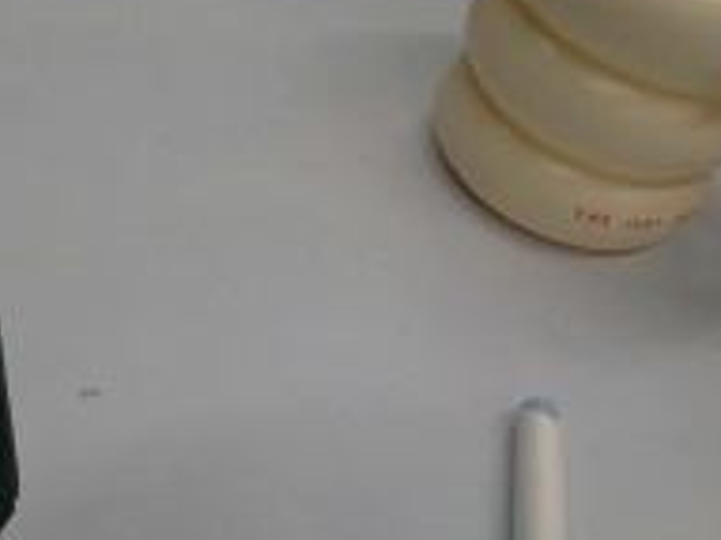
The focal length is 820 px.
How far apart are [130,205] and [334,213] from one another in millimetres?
64

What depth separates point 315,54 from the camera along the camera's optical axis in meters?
0.330

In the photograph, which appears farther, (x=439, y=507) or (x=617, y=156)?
(x=617, y=156)

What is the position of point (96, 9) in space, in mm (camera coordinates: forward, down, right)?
(312, -97, -99)

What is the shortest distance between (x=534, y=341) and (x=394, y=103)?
0.117 meters

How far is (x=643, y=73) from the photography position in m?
0.235

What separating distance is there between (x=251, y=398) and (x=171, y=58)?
0.492ft

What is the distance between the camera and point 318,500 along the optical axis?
0.632ft

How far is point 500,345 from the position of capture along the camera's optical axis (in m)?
0.245

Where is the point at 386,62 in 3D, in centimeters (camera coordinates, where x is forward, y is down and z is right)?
(34.0, -8.4, 1.1)

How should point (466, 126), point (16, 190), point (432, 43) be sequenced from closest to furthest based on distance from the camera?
point (16, 190), point (466, 126), point (432, 43)

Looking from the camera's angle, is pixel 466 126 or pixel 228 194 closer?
pixel 228 194

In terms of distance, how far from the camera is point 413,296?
9.84 inches

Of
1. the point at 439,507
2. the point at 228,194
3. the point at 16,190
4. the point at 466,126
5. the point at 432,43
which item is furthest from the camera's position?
the point at 432,43

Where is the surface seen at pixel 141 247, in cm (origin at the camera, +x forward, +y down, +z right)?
(23.5, -0.6, -6.3)

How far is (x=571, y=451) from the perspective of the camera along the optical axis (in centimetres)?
22.4

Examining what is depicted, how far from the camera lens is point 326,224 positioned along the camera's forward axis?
26.2 centimetres

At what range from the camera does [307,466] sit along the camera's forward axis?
199 mm

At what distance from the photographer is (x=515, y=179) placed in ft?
0.889

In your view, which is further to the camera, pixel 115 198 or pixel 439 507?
pixel 115 198

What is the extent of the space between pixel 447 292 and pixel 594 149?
0.203ft

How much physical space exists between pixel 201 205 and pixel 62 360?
0.235 ft

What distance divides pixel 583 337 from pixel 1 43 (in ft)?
0.715
